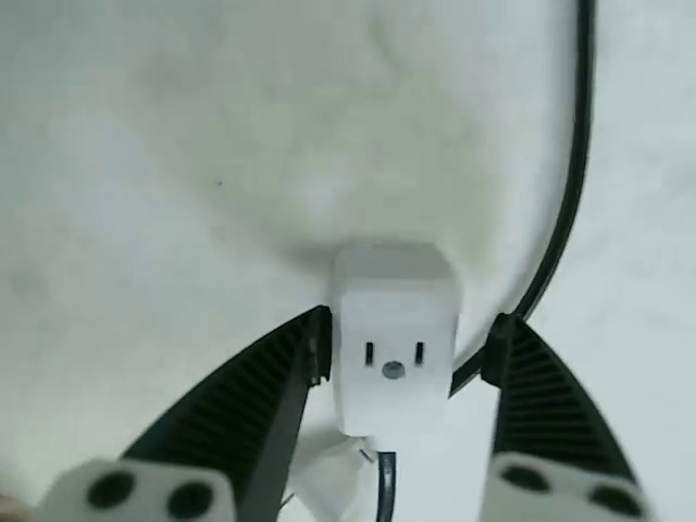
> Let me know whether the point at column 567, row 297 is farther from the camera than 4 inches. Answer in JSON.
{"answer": true}
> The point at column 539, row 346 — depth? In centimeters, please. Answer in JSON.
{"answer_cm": 11.2}
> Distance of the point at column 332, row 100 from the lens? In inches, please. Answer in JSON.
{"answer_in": 5.1}
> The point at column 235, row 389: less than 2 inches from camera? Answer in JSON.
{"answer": false}
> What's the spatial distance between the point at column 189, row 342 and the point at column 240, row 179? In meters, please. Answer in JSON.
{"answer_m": 0.057}
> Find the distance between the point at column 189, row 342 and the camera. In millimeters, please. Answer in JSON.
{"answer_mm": 157}
